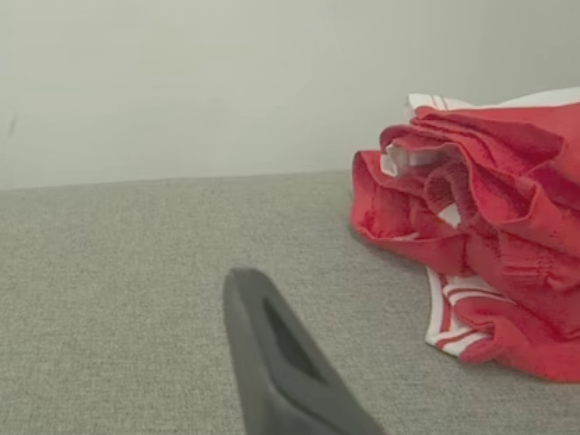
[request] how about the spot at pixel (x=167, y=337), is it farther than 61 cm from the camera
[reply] no
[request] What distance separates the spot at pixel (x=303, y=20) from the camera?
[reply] 61.0 cm
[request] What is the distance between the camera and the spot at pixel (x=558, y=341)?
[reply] 29.7 cm
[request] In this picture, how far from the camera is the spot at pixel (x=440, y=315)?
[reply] 32.0 cm
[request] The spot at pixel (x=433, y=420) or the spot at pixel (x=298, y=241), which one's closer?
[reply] the spot at pixel (x=433, y=420)
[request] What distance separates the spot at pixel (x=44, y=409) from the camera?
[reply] 24.5 cm
